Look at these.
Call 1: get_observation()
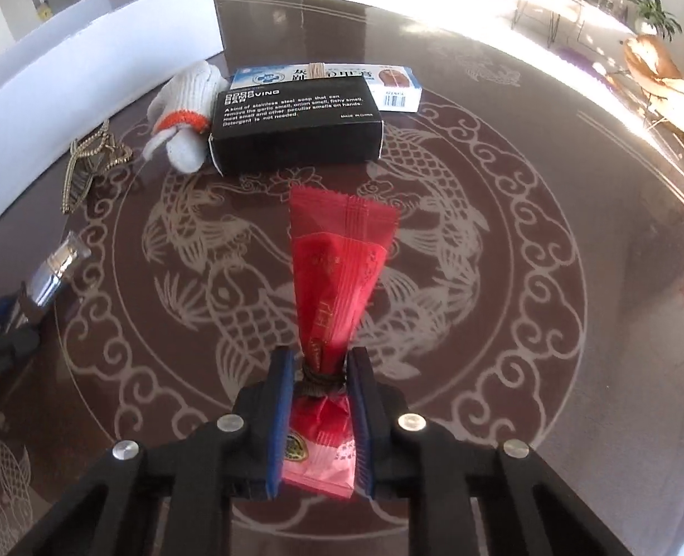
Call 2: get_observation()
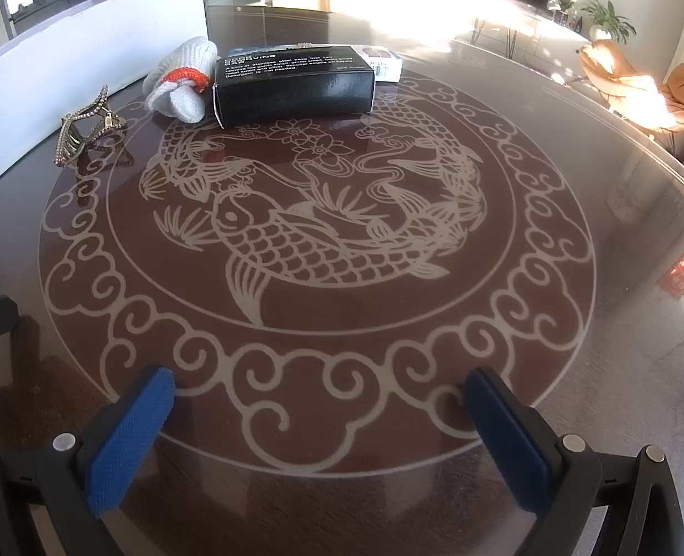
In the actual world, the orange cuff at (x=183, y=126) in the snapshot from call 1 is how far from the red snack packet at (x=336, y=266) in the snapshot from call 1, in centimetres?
14.8 cm.
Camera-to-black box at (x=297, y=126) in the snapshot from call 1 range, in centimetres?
18.2 cm.
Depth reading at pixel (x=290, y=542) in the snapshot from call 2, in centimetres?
8.4 cm.
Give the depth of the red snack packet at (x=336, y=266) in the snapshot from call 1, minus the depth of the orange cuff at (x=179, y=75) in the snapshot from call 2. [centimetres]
-6.3 cm.
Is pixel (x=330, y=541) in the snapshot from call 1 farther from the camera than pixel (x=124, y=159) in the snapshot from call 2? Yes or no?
No.
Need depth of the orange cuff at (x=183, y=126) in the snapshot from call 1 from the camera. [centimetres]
18.1 cm.
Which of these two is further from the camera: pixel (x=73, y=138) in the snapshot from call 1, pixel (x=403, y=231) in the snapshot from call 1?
Pixel (x=73, y=138) in the snapshot from call 1.
